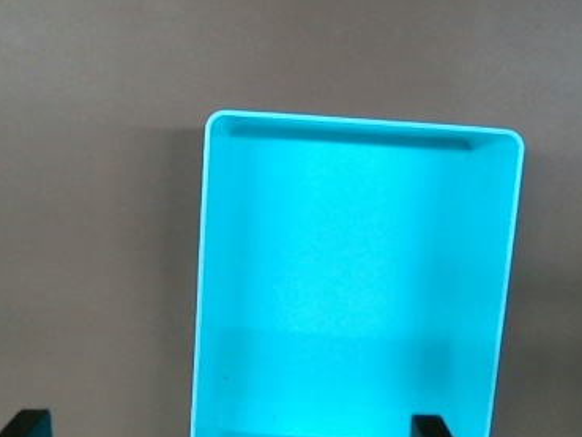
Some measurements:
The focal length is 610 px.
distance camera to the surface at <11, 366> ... 58.9 cm
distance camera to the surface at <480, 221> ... 51.8 cm
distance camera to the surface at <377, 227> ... 57.1 cm
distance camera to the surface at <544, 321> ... 58.8 cm
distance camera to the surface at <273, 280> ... 57.8 cm
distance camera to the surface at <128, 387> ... 59.3 cm
